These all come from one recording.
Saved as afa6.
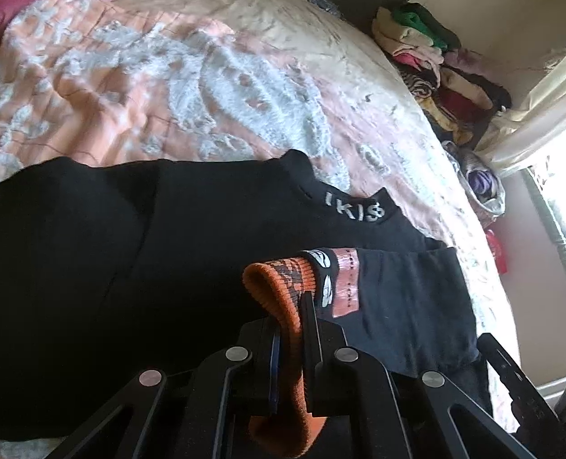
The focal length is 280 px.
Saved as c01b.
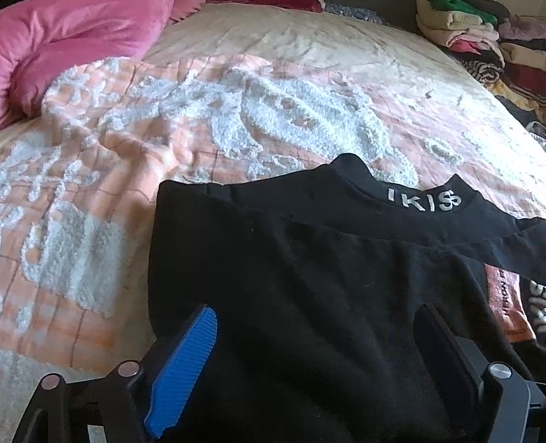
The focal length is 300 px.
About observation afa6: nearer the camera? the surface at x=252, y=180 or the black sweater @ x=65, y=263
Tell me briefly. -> Going with the black sweater @ x=65, y=263.
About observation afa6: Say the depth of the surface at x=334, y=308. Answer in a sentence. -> That's 7.0 in.
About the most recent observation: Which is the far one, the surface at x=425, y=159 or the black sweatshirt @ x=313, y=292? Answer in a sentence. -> The surface at x=425, y=159 is the more distant one.
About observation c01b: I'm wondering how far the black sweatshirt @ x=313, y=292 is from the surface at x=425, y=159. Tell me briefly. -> About 10.2 in, straight-line.
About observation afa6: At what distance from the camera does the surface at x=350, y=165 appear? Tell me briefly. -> Maybe 13.3 in.
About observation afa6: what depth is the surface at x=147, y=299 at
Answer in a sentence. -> I'd say 5.1 in.
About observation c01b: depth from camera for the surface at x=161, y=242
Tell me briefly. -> Looks like 6.6 in.
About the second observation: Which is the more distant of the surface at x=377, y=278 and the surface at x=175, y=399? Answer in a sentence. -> That's the surface at x=377, y=278.
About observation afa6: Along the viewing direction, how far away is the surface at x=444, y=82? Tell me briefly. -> 49.9 in, roughly.
